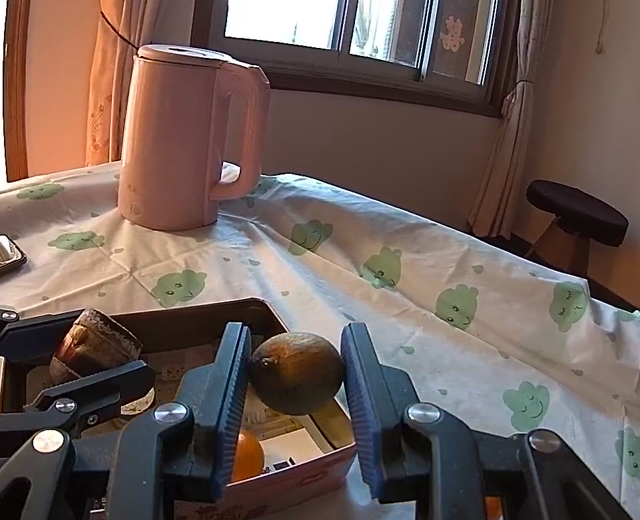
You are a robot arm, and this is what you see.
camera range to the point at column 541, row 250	193.0cm.
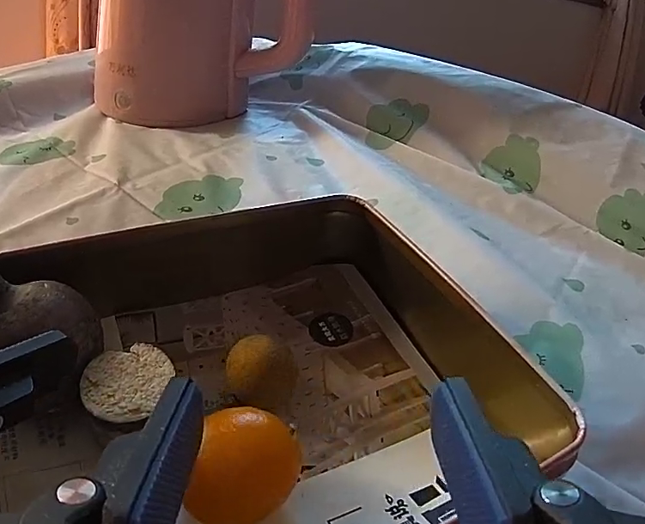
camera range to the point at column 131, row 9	35.2cm.
